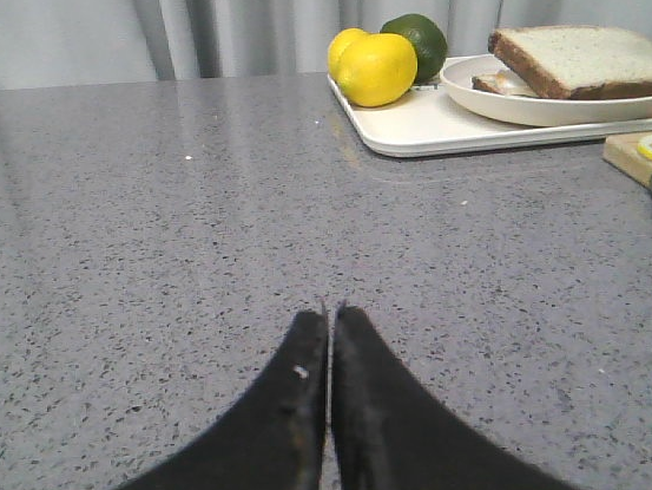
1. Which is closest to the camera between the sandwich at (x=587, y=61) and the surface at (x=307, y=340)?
That would be the surface at (x=307, y=340).
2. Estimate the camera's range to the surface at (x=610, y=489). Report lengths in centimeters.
Roughly 17.1 centimeters from the viewpoint.
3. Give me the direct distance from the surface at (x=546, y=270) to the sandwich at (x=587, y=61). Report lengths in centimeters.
Straight line: 25.3 centimeters.
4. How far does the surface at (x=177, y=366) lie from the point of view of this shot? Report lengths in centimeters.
It's roughly 22.7 centimeters from the lens.
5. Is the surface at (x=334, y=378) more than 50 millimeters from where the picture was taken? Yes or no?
yes
